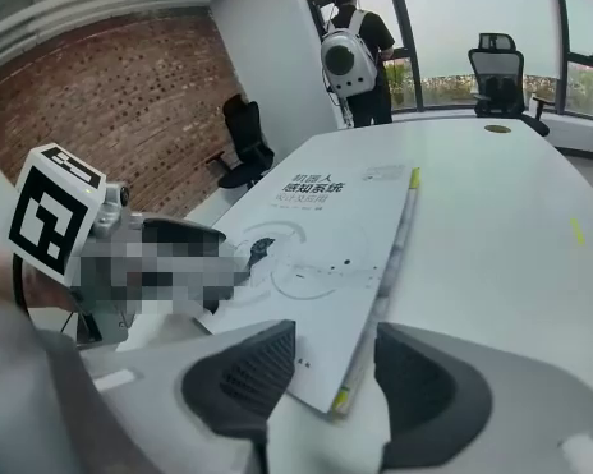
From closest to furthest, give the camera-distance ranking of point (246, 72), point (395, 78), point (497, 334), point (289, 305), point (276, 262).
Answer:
point (497, 334)
point (289, 305)
point (276, 262)
point (395, 78)
point (246, 72)

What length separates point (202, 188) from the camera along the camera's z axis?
1.98 metres

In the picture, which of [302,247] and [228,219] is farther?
[228,219]

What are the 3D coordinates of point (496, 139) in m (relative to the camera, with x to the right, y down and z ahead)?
(0.343, -0.173, 0.202)

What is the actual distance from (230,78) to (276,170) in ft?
8.10

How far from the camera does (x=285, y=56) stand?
5.491ft

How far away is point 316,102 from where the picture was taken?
1.95 m

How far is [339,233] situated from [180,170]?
6.877 feet

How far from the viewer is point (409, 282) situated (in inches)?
4.86

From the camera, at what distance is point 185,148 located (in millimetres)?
1771

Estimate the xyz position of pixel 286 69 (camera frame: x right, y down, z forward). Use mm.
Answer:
(-189, -1887, 1780)

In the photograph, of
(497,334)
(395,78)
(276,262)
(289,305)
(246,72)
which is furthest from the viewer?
(246,72)

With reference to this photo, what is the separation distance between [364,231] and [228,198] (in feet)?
7.49

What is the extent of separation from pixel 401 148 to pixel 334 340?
0.33m

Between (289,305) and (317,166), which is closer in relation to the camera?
(289,305)

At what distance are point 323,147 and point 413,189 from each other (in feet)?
1.00

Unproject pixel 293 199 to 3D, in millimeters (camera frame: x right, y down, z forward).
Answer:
(-5, -53, 273)

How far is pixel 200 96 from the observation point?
68.70 inches

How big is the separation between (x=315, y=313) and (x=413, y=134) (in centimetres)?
39.5

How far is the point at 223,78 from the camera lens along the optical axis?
1884 mm

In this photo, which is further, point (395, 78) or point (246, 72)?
point (246, 72)

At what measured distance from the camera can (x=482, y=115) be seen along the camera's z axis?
3.001 feet

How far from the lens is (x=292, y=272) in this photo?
0.17 m
